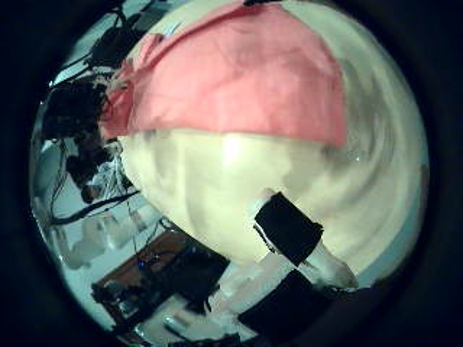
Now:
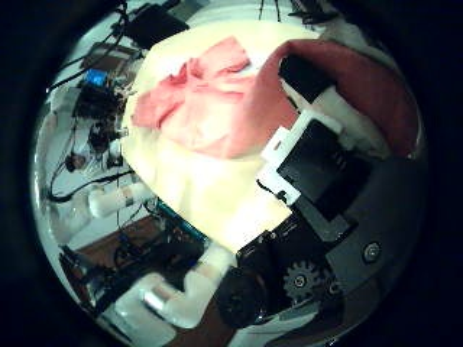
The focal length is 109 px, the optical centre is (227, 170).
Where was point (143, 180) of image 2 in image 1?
[150, 201]
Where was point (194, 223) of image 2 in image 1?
[206, 244]
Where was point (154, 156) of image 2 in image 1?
[149, 178]
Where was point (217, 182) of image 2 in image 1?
[216, 205]
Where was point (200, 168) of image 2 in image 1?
[192, 188]
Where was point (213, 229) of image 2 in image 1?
[227, 250]
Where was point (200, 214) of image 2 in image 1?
[209, 237]
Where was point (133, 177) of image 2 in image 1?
hidden
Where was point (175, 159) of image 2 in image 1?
[166, 180]
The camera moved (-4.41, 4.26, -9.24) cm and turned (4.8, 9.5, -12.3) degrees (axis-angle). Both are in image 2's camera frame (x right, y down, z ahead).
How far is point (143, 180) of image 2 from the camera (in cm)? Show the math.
In image 1: (150, 201)
Lens distortion: too large to triangulate
Estimated depth ≈ 43.8 cm
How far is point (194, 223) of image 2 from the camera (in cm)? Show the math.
In image 1: (206, 244)
Lens distortion: too large to triangulate
Estimated depth ≈ 34.8 cm
